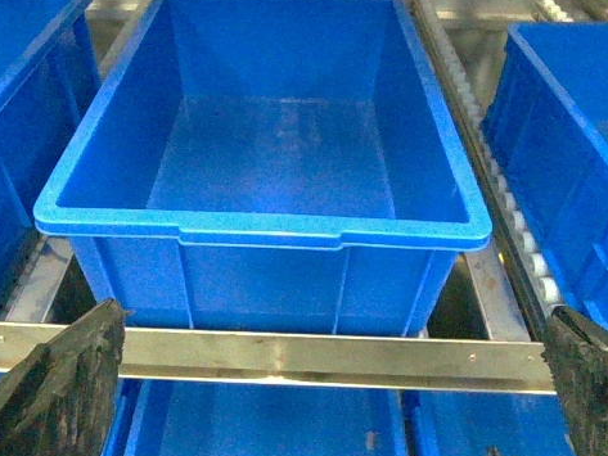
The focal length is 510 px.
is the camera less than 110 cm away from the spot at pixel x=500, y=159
yes

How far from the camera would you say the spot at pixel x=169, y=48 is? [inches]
I'd say 28.9 in.

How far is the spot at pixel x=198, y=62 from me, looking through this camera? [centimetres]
80.7 cm.

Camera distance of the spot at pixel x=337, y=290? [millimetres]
436 mm from the camera.

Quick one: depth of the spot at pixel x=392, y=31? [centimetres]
It's 71.9 cm away.

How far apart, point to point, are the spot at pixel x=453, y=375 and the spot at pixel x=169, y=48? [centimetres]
Roughly 58.0 cm in a straight line.

